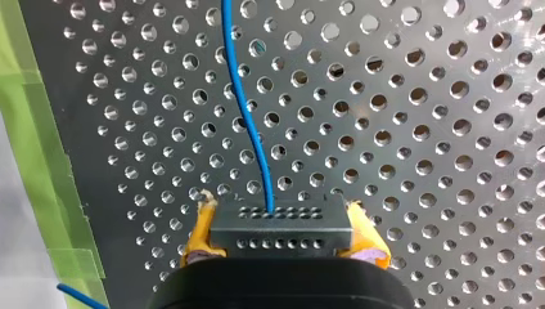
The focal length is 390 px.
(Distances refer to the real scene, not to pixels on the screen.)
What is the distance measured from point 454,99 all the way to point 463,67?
1.6 centimetres

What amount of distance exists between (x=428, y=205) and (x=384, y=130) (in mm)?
53

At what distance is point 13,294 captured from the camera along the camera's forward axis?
0.323 meters

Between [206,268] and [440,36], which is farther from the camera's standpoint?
[440,36]

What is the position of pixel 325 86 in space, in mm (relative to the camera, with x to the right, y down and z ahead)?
(28, -43, 213)

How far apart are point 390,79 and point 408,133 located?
0.031 meters

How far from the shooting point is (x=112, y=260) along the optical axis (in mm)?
284

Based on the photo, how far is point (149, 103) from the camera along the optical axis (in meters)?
0.236

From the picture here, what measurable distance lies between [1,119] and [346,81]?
0.758 feet

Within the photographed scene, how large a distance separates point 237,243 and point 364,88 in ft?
0.430

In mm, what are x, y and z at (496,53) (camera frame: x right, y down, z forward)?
(110, -55, 192)

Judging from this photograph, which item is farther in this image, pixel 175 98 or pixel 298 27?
pixel 175 98

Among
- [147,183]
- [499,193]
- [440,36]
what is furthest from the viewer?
[147,183]

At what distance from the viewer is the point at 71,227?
0.281m

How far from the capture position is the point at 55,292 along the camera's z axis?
308mm

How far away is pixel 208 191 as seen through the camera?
9.80 inches

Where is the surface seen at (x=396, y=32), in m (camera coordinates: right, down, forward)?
(0.062, -0.067, 0.197)

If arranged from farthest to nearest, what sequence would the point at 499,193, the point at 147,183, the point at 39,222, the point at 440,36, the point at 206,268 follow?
the point at 39,222 > the point at 147,183 > the point at 499,193 > the point at 440,36 > the point at 206,268

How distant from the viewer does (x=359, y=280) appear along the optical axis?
79 millimetres

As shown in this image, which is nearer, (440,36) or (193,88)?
(440,36)

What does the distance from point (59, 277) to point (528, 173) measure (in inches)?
12.87

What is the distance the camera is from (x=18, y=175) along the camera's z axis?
0.276 m

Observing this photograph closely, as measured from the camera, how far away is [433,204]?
0.225 m
